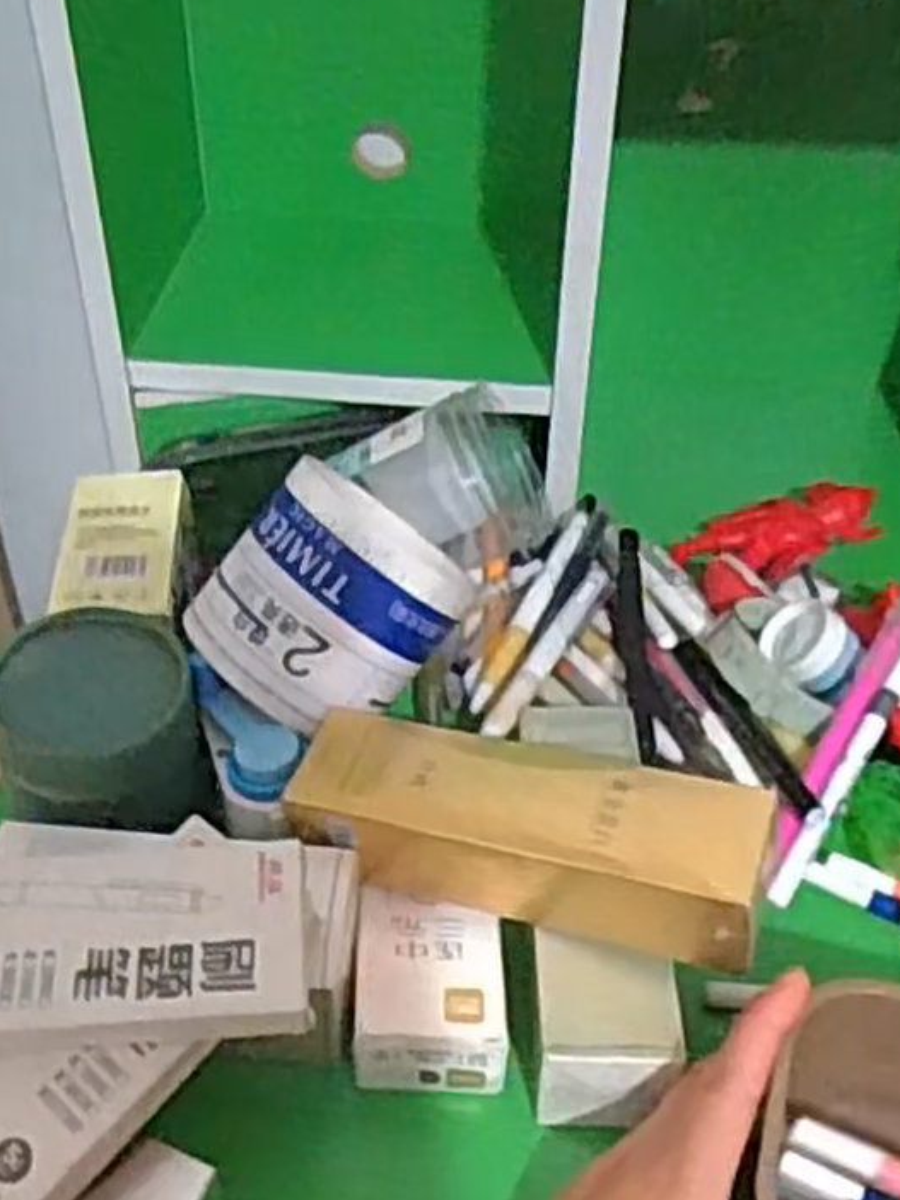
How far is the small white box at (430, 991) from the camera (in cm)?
49.8
